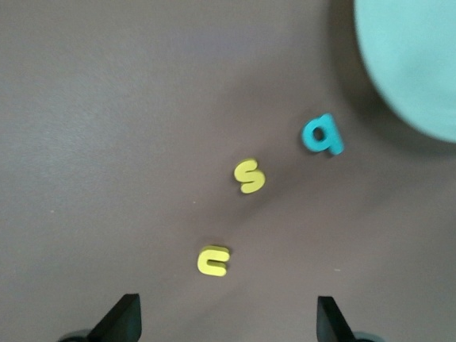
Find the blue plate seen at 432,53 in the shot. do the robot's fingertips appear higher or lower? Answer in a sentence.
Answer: The robot's fingertips are lower in the shot.
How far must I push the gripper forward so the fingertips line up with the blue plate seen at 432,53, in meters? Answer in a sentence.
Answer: The forward offset of the blue plate seen at 432,53 from the gripper's fingertips along the tool axis is 0.072 meters.
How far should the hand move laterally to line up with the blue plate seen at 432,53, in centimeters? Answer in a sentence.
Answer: The off-center distance of the blue plate seen at 432,53 from the gripper centerline is 14.2 centimeters right.
